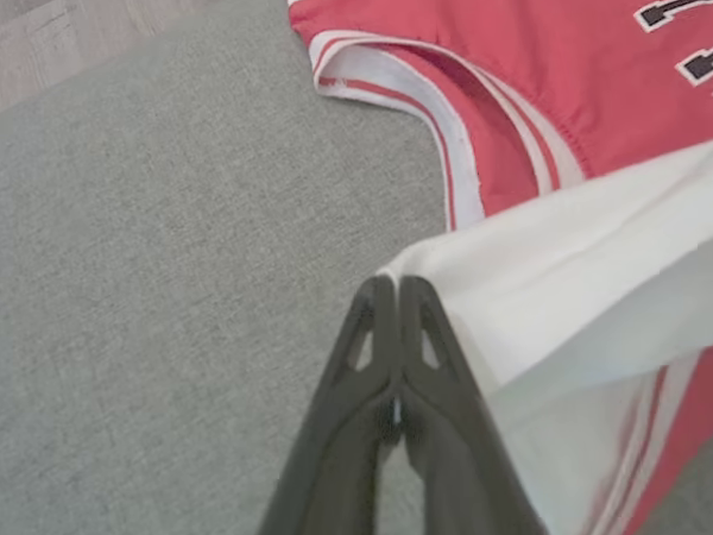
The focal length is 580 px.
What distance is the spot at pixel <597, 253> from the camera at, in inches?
Approximately 4.4 inches.
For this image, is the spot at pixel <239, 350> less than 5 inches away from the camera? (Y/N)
N
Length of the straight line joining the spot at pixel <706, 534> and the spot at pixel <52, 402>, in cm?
roughly 21.2 centimeters
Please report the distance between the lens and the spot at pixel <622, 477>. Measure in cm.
Maybe 14.4 centimeters.
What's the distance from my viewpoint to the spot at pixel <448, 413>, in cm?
7.4 centimeters from the camera.
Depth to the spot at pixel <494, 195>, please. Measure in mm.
The camera is 191 millimeters from the spot at pixel <494, 195>.
